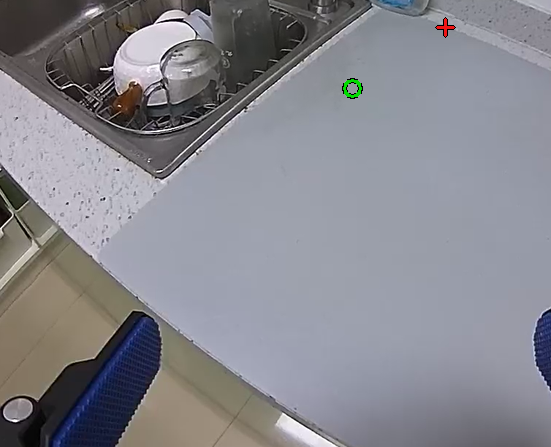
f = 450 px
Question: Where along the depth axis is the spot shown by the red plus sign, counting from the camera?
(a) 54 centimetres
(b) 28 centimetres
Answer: (a)

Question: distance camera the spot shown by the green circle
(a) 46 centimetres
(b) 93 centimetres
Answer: (a)

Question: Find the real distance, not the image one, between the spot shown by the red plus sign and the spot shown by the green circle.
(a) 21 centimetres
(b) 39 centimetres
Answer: (a)

